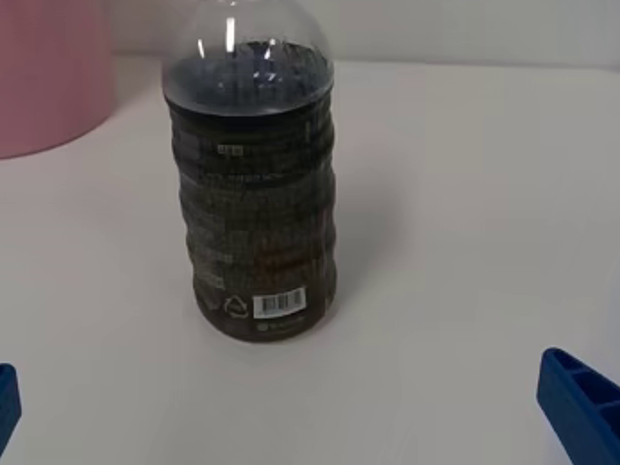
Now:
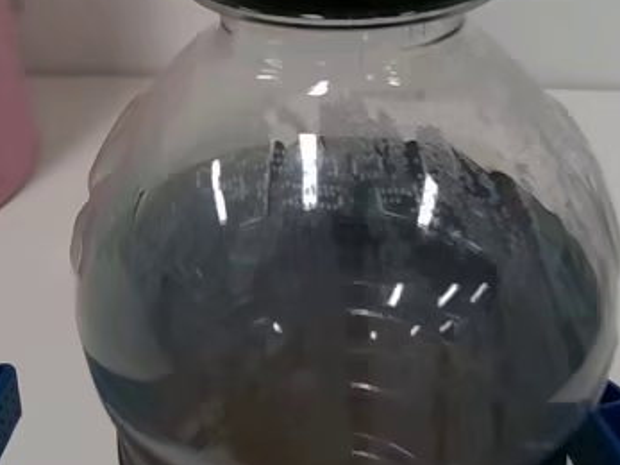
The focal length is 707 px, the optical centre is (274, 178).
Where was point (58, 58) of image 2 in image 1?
[126, 43]
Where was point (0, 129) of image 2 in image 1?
[95, 79]
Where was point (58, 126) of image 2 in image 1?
[127, 85]
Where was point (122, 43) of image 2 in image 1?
[170, 34]
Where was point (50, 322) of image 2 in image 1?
[127, 181]
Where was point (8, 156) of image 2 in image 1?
[99, 97]
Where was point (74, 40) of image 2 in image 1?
[137, 31]
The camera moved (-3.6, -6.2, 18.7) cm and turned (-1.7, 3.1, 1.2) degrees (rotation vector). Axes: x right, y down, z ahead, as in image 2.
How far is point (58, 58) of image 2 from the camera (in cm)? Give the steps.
Same point in image 1: (126, 43)
Lens distortion: small
Corrected for the turn = (126, 43) rotated by (1.7, -3.1, -1.2) degrees = (81, 23)
Disparity in y = 23 − 58 = -35 px
Pixels from centre = 23 − 178 = -155 px
Depth = (focal length × move down − pixels from centre × move ahead) / disparity = (707 × (-6.2) − (-155) × 18.7) / (-35) = (-4383.4 − (-2898.5)) / (-35) = -1484.9 / (-35) = 42.4 cm
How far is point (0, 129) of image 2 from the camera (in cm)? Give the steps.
Same point in image 1: (95, 79)
Lens distortion: small
Corrected for the turn = (95, 79) rotated by (1.7, -3.1, -1.2) degrees = (50, 60)
Disparity in y = 60 − 129 = -69 px
Pixels from centre = 60 − 178 = -118 px
Depth = (focal length × move down − pixels from centre × move ahead) / disparity = (707 × (-6.2) − (-118) × 18.7) / (-69) = (-4383.4 − (-2206.6)) / (-69) = -2176.8 / (-69) = 31.5 cm
